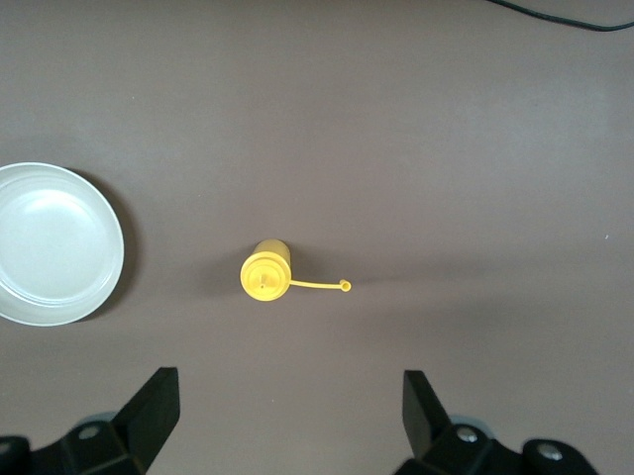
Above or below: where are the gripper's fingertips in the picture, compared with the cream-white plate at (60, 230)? The gripper's fingertips appear below the cream-white plate at (60, 230) in the picture.
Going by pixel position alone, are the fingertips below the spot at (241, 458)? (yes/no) No.
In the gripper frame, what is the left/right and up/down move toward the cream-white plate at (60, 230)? It's 30.8 cm left and 3.5 cm up.
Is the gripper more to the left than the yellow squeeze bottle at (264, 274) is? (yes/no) no
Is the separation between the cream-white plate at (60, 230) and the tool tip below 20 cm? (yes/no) no
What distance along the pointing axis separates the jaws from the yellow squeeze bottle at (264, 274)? Close to 18.8 cm.
